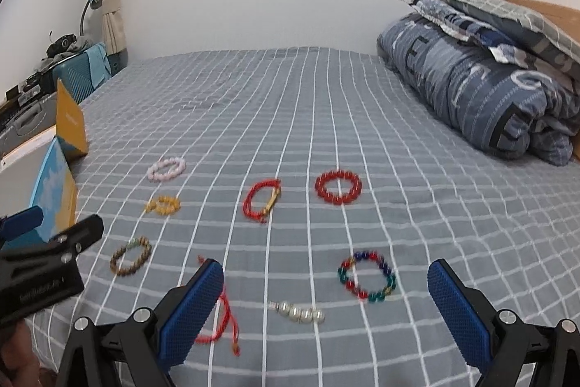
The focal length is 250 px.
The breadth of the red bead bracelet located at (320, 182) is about 7 cm.
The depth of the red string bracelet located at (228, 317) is 21 cm.
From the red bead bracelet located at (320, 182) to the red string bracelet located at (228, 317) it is 24 cm.
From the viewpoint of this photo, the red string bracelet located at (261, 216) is 32 cm away.
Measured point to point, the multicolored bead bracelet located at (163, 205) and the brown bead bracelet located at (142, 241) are 7 cm apart.
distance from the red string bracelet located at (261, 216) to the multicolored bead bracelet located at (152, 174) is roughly 23 cm
